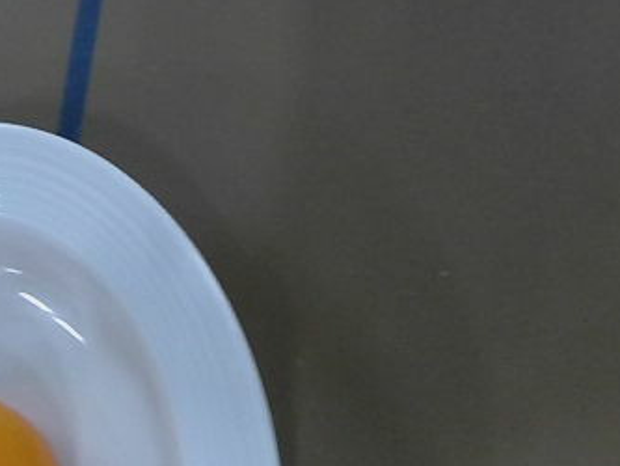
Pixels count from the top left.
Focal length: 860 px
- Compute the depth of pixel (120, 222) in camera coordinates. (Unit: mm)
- about 243 mm
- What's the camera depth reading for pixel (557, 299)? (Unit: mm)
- about 235 mm
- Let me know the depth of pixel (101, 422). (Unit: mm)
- about 268 mm
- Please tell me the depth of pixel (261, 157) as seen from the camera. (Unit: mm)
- about 267 mm
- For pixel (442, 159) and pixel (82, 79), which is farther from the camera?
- pixel (82, 79)
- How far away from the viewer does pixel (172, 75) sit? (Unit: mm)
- about 281 mm
